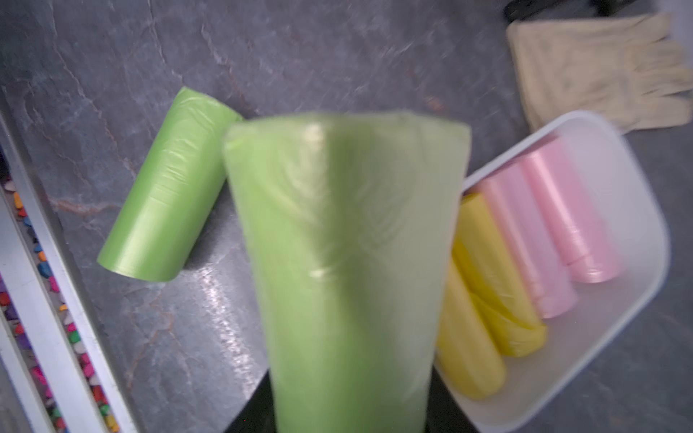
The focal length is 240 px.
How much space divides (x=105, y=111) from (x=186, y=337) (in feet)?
0.597

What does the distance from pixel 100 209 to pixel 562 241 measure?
0.391 m

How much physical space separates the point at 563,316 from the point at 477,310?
0.087m

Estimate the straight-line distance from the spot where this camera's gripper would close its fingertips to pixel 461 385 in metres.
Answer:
0.149

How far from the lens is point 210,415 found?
196 mm

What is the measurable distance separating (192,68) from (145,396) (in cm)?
25.2

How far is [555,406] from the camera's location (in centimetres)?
25.6

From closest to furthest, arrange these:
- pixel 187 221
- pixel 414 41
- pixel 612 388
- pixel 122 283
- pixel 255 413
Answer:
pixel 255 413
pixel 187 221
pixel 122 283
pixel 414 41
pixel 612 388

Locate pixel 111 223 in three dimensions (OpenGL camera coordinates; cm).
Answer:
(-18.8, -0.9, -19.3)

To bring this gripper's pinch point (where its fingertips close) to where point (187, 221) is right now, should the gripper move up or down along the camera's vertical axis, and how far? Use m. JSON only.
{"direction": "up", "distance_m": 0.044}

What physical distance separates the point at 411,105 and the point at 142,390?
326mm

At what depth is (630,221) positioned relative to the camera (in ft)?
0.711

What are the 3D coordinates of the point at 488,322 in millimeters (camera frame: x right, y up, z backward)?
(116, -86, -200)

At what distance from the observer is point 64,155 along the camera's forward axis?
0.189 m

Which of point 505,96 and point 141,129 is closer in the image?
point 141,129

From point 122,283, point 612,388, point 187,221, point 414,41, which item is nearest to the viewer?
point 187,221

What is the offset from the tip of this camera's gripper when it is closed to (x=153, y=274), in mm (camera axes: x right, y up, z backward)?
(-129, 11, -66)

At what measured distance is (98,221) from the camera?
0.191 m

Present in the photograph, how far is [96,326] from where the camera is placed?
18.7 cm

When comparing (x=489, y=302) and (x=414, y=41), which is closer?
(x=489, y=302)

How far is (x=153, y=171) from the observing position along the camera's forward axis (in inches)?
6.52

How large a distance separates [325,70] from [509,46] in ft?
0.689

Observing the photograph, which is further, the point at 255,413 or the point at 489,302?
the point at 489,302

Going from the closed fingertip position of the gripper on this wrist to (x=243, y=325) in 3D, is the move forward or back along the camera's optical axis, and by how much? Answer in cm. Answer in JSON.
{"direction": "forward", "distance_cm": 10.9}

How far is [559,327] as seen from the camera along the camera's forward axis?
212 millimetres

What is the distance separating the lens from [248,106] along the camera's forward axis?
8.47 inches

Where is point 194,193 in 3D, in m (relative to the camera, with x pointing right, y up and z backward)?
(-0.108, 0.012, -0.172)
